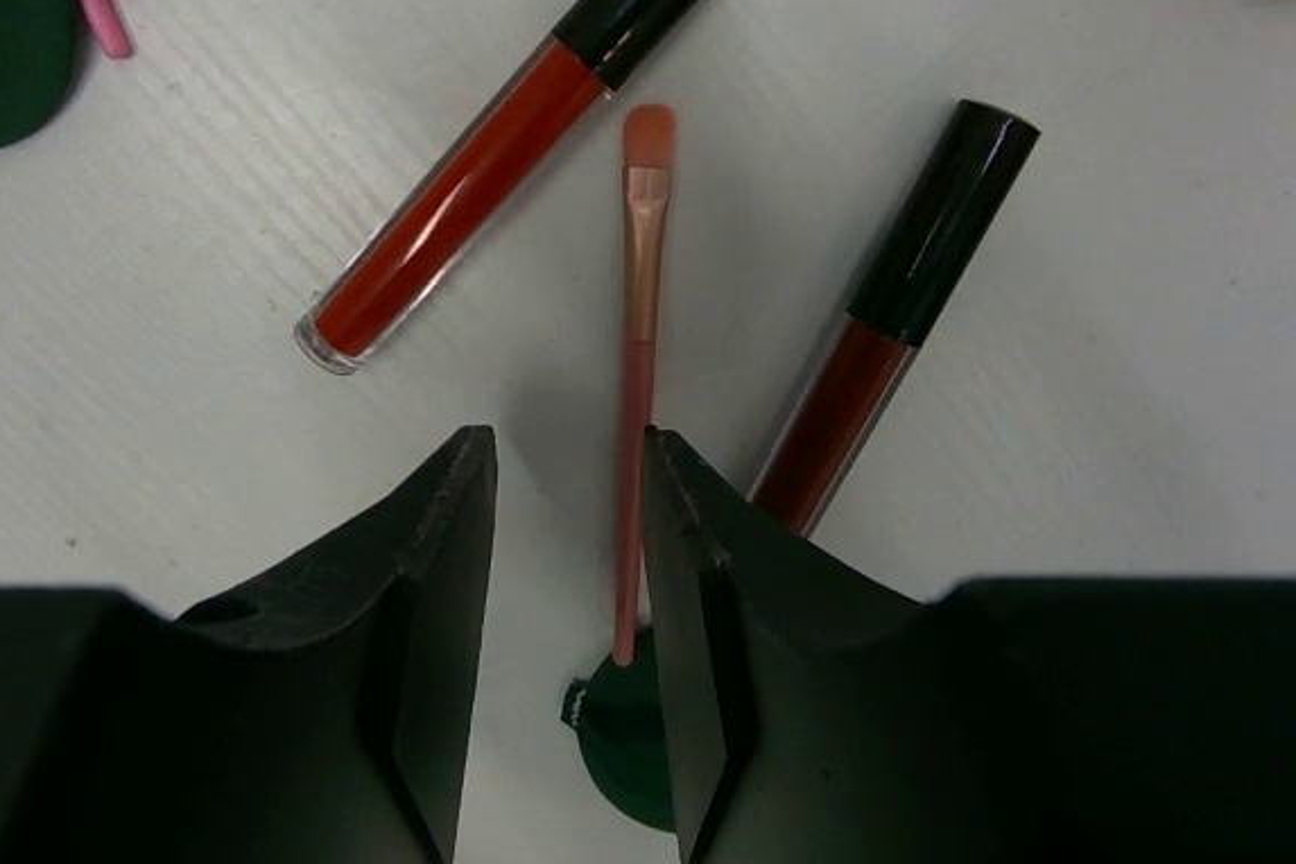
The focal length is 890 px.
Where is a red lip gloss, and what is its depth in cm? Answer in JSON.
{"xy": [525, 116], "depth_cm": 13.6}
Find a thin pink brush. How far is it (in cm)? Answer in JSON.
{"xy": [638, 344], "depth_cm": 15.3}
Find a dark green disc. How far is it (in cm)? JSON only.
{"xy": [632, 774], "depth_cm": 18.1}
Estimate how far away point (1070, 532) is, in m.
0.167
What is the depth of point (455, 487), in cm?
11.0
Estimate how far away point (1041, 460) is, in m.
0.162
